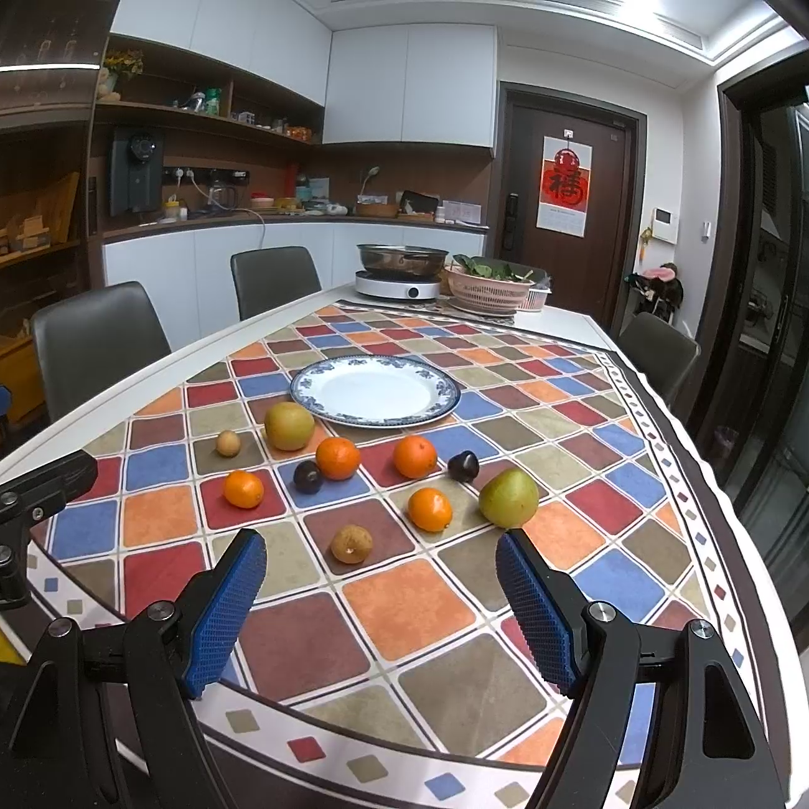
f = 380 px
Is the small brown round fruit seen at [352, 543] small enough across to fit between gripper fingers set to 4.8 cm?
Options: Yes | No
Yes
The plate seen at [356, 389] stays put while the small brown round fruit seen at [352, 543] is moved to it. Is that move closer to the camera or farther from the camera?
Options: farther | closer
farther
